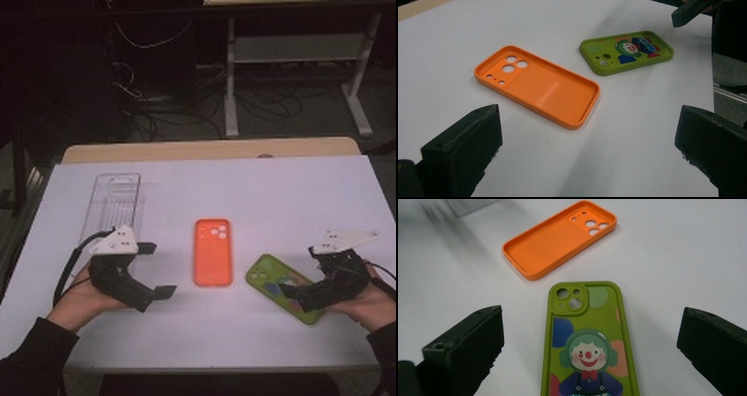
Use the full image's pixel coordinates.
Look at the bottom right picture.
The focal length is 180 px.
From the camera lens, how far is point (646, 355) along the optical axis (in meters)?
0.159

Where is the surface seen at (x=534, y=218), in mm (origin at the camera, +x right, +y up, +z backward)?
(-60, 125, -280)

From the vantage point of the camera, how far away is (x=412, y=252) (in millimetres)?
253

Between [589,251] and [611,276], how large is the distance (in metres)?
0.050

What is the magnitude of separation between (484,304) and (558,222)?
6.22 inches

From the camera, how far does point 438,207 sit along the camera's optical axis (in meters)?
0.309

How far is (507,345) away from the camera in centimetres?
17.1

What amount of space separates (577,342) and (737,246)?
0.783 feet

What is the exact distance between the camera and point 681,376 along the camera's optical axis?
5.83 inches

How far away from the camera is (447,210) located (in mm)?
304

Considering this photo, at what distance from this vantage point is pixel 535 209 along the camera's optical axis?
0.293 metres

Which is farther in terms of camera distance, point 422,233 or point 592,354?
point 422,233

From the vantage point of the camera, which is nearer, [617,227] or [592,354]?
[592,354]

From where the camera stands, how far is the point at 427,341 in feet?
0.585

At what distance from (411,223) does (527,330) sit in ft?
0.942

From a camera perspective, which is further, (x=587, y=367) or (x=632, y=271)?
(x=632, y=271)

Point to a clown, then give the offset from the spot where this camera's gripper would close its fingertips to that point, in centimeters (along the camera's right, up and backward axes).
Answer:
(587, 342), offset (0.5, -3.4, -4.5)

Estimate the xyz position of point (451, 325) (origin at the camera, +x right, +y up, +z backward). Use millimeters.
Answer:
(-127, -30, -186)

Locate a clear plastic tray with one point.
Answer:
(468, 205)
